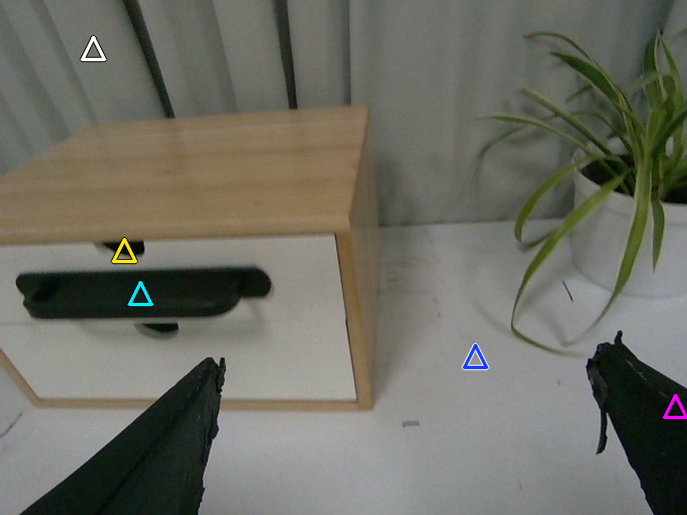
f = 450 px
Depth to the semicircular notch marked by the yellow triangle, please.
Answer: approx. 34.3 centimeters
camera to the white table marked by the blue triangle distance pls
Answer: approx. 47.8 centimeters
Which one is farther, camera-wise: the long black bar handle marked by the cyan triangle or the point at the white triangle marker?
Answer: the point at the white triangle marker
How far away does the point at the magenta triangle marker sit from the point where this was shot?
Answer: approx. 7.6 centimeters
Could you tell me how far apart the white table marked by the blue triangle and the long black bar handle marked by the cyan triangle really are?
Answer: approx. 33.3 centimeters
